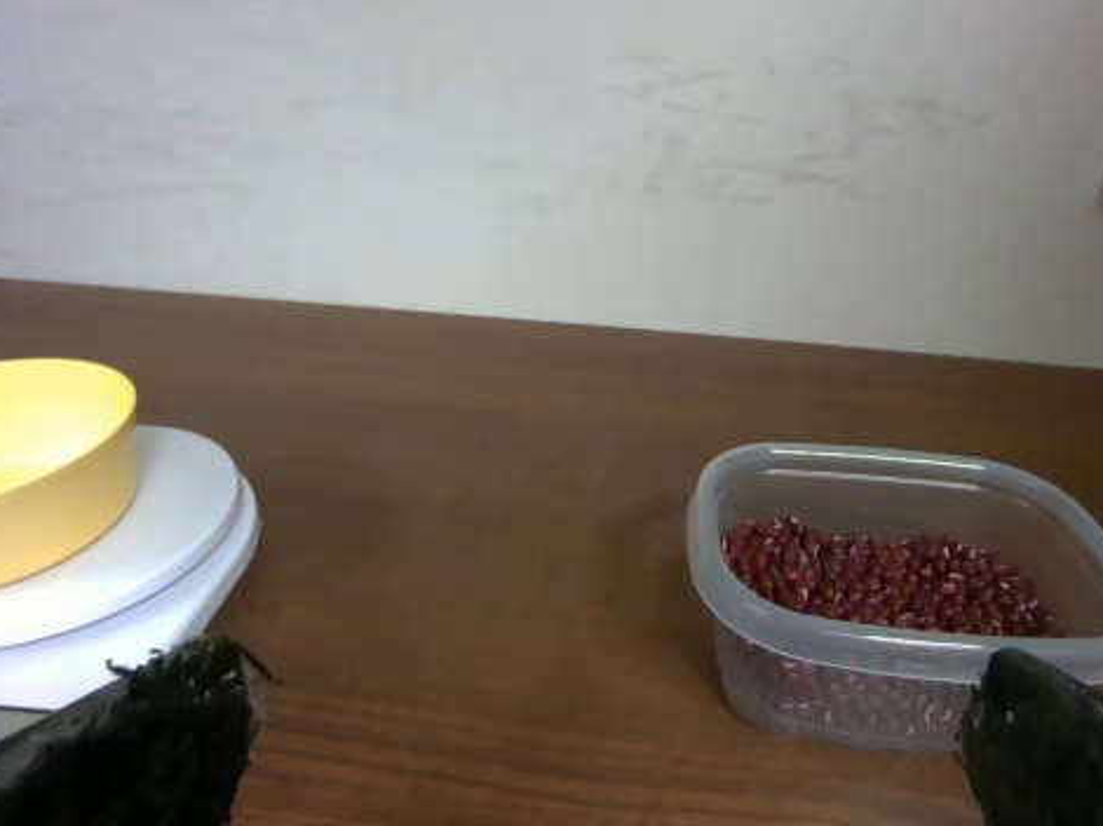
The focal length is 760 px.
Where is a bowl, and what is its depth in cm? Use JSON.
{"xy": [1, 435], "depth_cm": 34.0}
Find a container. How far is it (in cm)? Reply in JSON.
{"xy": [836, 681], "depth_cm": 26.4}
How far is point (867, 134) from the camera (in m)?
0.550
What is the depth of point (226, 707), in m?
0.091
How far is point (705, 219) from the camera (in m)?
0.587
